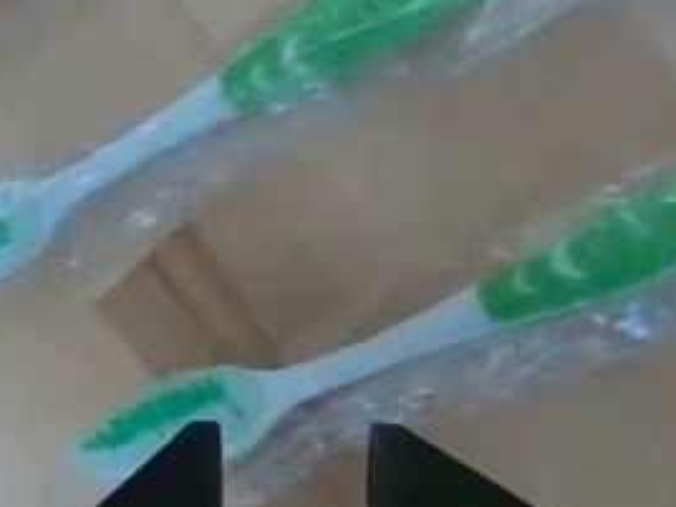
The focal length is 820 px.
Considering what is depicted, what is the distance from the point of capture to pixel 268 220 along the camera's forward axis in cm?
12.6

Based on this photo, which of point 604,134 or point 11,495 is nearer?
point 604,134

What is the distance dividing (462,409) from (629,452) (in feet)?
0.08

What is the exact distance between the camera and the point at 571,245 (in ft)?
0.39

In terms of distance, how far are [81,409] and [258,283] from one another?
0.04 m

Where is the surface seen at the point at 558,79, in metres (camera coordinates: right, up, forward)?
(0.029, 0.023, 0.117)

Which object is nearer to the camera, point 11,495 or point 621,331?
point 621,331

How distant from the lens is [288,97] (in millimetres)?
123

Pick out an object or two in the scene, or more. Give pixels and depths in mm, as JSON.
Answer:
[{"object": "green toothbrush", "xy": [621, 250], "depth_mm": 117}]

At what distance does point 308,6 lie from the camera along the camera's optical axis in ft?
0.39

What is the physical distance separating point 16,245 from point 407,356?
0.217 ft

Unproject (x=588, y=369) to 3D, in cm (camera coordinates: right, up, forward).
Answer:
(3.5, -1.7, 12.0)

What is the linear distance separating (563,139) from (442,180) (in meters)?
0.02

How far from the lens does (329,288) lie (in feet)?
0.41

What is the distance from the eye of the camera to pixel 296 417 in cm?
12.9

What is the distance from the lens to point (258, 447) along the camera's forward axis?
5.15 inches

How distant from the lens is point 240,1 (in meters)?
0.12
